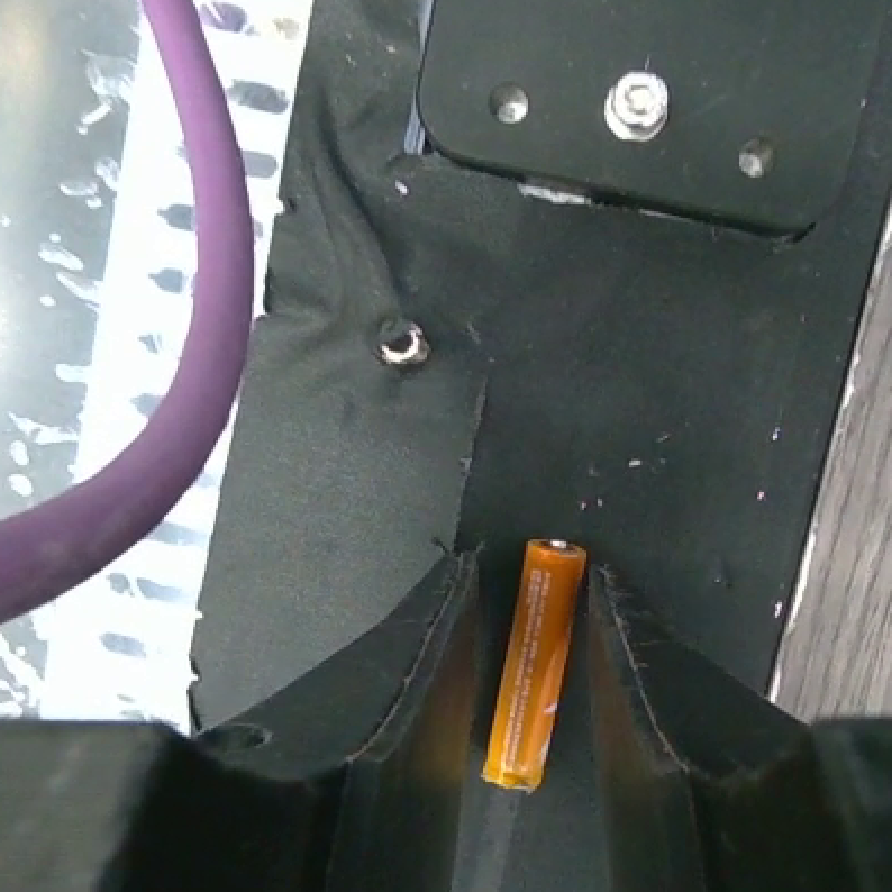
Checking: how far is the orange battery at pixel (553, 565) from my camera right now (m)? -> Approx. 0.148 m
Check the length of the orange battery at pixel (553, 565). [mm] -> Approx. 43 mm
